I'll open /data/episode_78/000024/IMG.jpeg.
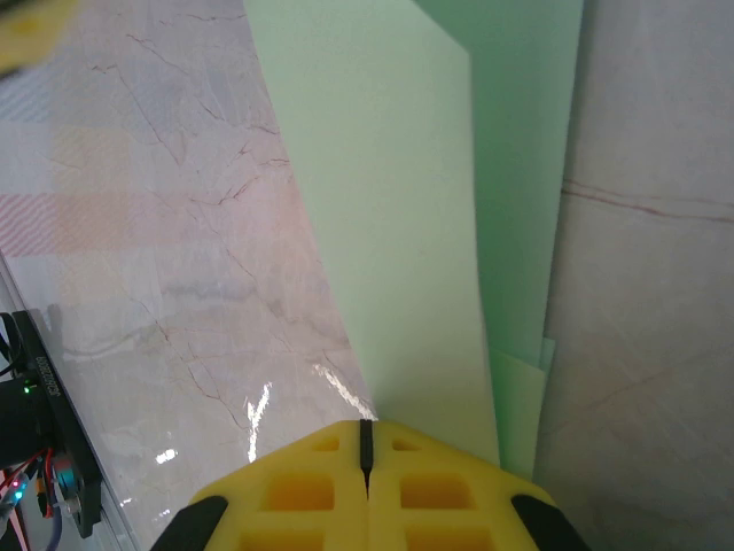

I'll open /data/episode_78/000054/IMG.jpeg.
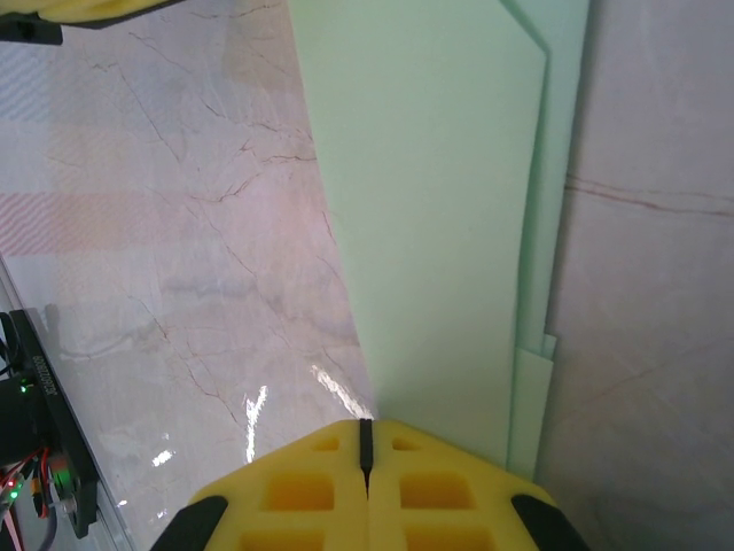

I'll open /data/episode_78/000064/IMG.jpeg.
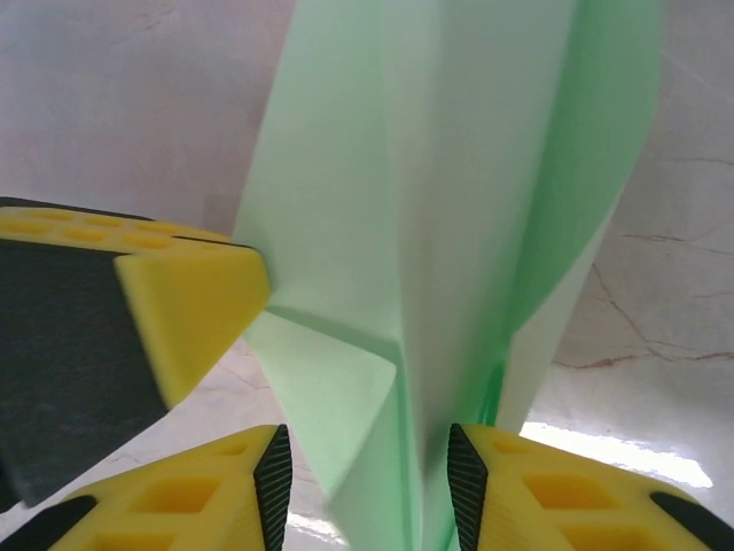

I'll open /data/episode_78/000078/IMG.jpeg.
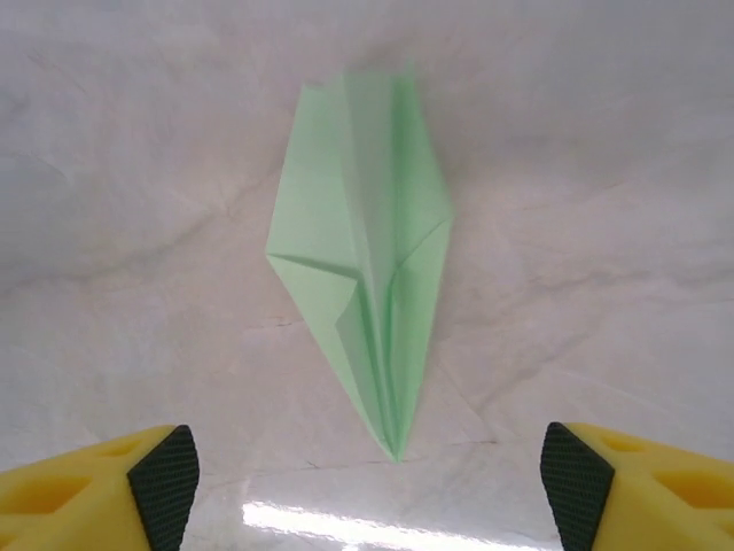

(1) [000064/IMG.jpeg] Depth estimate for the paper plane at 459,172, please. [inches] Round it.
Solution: 4 in
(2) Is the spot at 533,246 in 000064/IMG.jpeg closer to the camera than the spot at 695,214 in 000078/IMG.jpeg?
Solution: Yes
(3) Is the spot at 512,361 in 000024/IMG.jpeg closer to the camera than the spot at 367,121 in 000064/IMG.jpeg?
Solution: Yes
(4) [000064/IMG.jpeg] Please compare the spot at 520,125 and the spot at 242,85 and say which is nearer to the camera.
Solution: The spot at 520,125
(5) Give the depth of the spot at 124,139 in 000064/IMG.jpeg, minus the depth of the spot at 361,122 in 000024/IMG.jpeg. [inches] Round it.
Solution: 4 in
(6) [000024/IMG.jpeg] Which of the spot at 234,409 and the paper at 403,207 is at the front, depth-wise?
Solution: The paper at 403,207
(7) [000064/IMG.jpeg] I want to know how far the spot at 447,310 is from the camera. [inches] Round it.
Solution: 4 in
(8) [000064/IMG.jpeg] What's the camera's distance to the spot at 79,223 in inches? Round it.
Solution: 4 in
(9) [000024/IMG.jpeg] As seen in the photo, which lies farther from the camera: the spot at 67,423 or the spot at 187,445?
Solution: The spot at 67,423
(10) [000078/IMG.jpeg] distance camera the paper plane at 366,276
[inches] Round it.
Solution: 10 in
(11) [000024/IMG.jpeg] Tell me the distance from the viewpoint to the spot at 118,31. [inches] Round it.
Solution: 6 in
